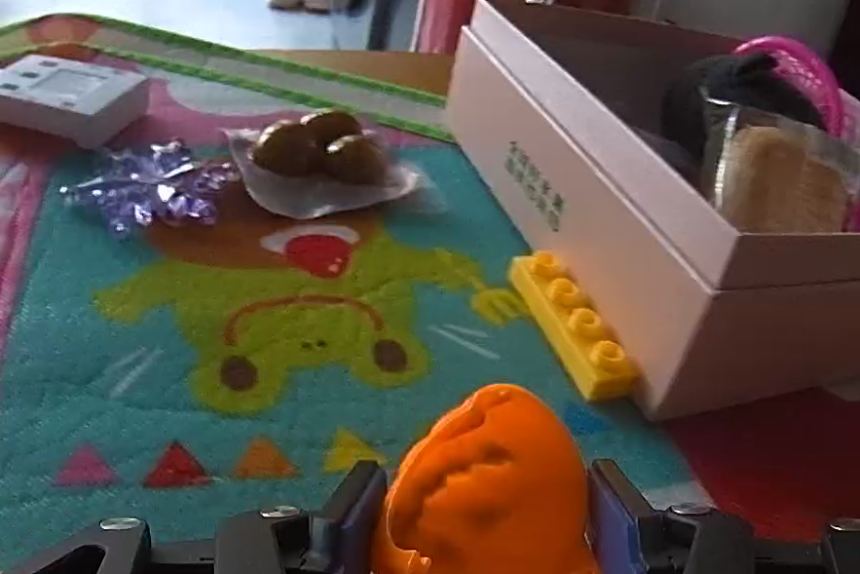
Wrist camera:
<question>Is the yellow brick at (569, 327) too wide for fingers limited to a 0.04 m opening?
A. No
B. Yes</question>
<answer>A. No</answer>
<question>left or right: which way should the box at (674, 284) move to be centred horizontally in the shot?
A. right
B. left</question>
<answer>B. left</answer>
<question>Picture the camera frozen in place: which way must the yellow brick at (569, 327) move to reach the horizontal centre of the image?
A. left
B. right</question>
<answer>A. left</answer>
